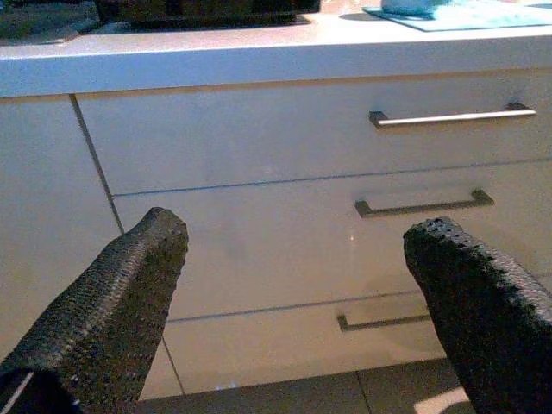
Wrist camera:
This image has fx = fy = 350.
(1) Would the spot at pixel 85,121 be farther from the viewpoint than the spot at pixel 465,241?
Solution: Yep
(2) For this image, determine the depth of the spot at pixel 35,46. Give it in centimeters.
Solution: 37.3 cm
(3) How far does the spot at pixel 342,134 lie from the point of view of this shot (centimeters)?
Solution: 42.0 cm
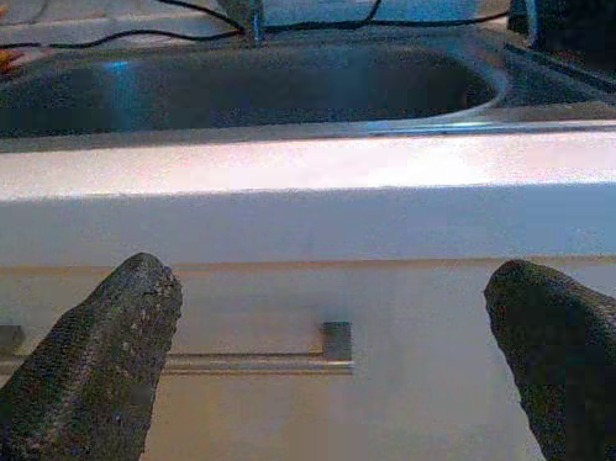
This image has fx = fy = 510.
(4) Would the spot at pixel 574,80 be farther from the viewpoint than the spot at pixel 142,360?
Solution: Yep
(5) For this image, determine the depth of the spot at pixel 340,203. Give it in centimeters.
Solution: 20.9 cm
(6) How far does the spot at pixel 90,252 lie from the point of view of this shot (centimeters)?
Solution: 22.3 cm
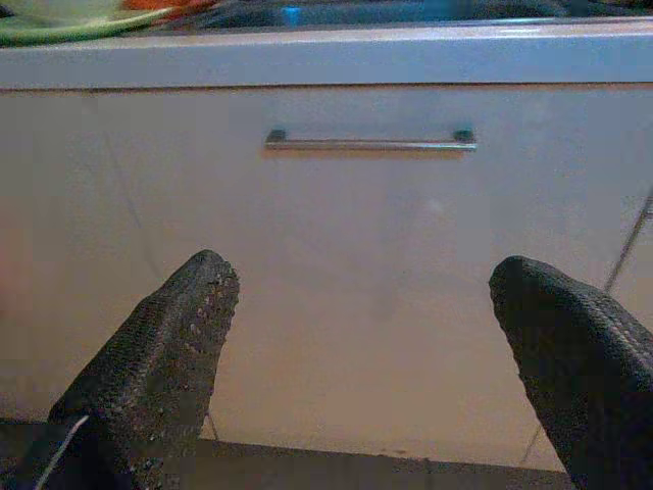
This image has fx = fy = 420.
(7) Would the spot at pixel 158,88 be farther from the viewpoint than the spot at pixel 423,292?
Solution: Nope
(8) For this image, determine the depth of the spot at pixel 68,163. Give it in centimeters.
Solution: 46.3 cm
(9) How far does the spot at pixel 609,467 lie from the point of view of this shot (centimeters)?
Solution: 6.2 cm
